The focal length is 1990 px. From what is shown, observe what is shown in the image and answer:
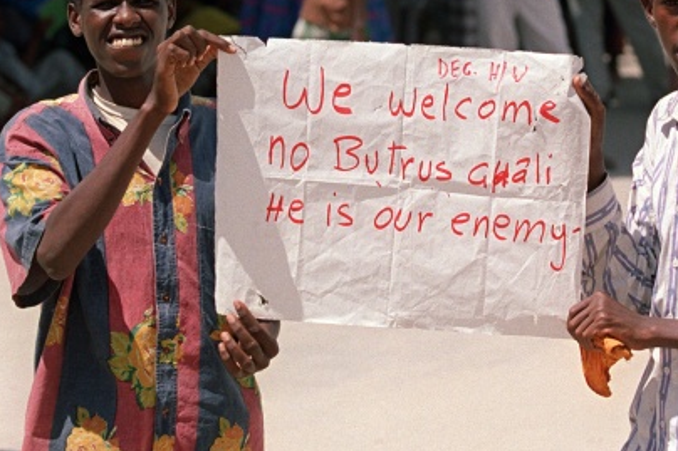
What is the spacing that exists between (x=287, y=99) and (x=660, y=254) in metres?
0.69

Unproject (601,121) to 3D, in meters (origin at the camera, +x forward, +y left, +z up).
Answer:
(3.35, -0.45, 0.18)

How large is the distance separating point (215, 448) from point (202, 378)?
0.41 feet

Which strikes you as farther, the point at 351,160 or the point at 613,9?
the point at 613,9

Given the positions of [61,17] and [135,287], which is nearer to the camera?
[135,287]

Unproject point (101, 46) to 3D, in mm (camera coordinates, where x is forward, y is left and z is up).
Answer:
(3364, 401, 303)

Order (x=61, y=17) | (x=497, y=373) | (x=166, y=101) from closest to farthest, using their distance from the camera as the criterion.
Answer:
1. (x=166, y=101)
2. (x=497, y=373)
3. (x=61, y=17)

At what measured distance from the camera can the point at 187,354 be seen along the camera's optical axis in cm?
338

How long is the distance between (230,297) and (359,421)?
3.17 meters

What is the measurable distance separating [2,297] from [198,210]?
483 centimetres

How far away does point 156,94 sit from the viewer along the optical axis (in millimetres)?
3142

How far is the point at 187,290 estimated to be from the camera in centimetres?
339

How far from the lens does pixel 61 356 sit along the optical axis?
11.1 ft

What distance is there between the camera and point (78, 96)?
3.44 m

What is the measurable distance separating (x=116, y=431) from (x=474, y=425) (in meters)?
3.22

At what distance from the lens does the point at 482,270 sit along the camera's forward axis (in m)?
3.42

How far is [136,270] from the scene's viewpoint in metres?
3.36

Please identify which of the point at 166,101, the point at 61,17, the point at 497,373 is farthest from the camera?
the point at 61,17

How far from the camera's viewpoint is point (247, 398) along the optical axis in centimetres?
348

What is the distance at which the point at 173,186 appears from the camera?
3409 millimetres

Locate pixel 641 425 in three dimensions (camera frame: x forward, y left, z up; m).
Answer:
(3.42, -0.52, -0.34)

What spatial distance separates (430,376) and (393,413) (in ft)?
1.50
